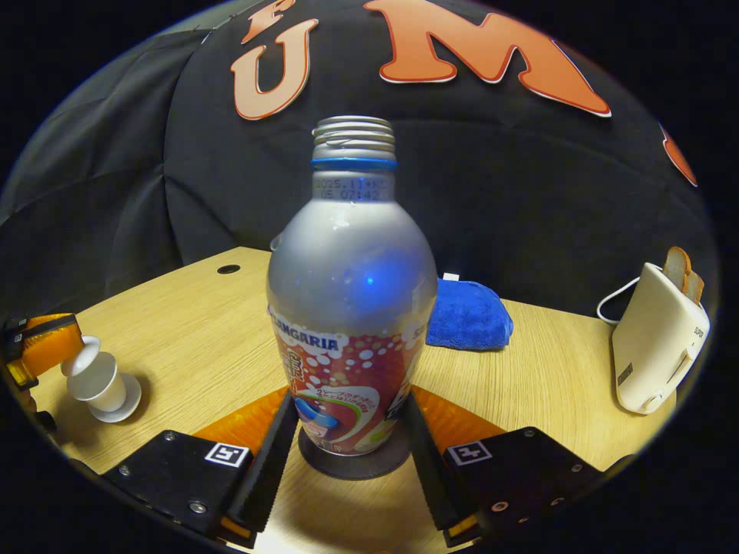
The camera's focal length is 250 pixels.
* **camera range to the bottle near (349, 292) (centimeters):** 7.1
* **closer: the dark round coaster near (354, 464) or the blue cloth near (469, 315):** dark round coaster
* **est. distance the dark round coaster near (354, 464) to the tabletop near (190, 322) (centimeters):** 36.3
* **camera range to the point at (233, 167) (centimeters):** 52.1
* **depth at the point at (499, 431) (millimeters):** 79
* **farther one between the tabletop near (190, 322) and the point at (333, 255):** tabletop near (190, 322)
